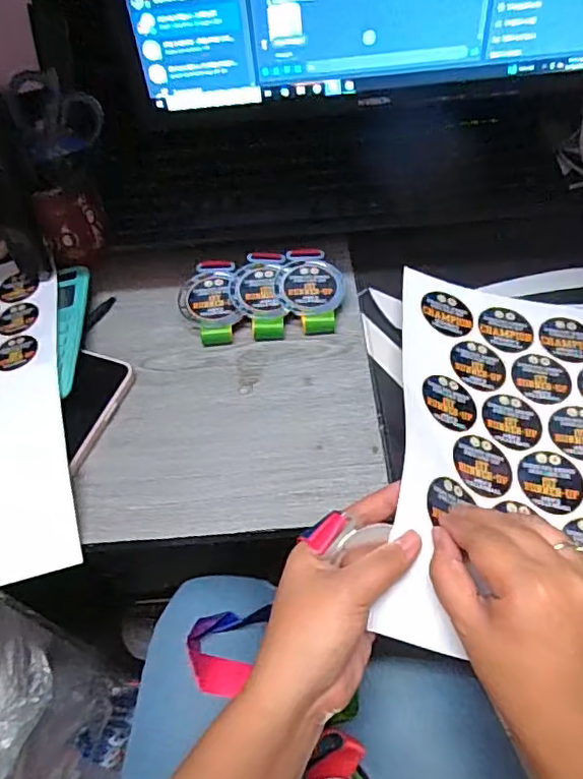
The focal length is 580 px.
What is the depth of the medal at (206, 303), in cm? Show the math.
Opposite edges: (210, 260), (210, 346)
True span ≈ 7.4 cm
Apparent span = 346 - 260 = 86 px
Distance from the camera = focal length × true span / apparent span = 580 × 7.4 / 86 = 49.9 cm
